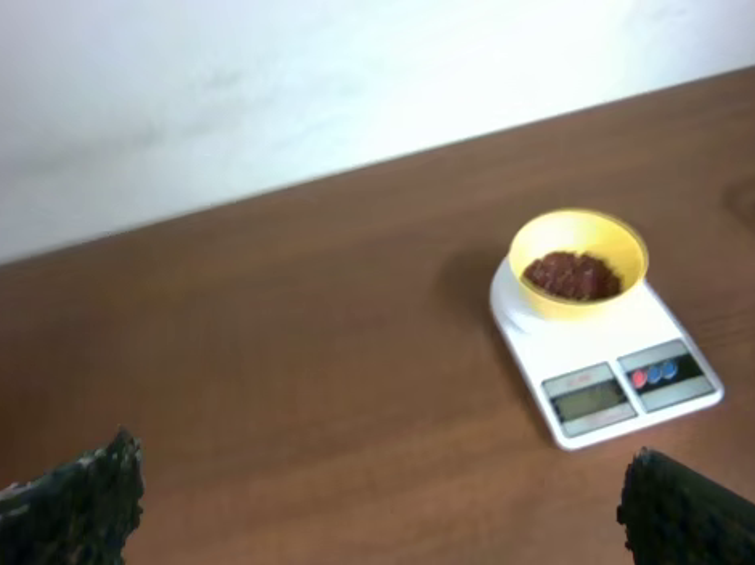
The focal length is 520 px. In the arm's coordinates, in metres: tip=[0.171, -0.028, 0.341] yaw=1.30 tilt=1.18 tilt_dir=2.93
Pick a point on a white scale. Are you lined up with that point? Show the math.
White scale: pixel (620, 376)
Where the gripper would land if it went straight down: below the image
Gap right in the image ≈ 0.161 m
Gap up in the image ≈ 0.213 m
Image right, in the arm's axes = (cos(yaw), sin(yaw)) = (cos(1.30), sin(1.30)) = (0.267, 0.964)
Image up, in the arm's axes = (-sin(yaw), cos(yaw)) = (-0.964, 0.267)
Move = gap right × image right + gap up × image up = 0.161 × (0.267, 0.964) + 0.213 × (-0.964, 0.267) = (-0.162, 0.212) m
Goal = tip + move = (0.171, -0.028) + (-0.162, 0.212) = (0.009, 0.184) m
Distance to move = √((-0.162)² + 0.212²) = 0.267 m
Lined up (within 0.02 m)? 0.267 ≥ 0.02, so no
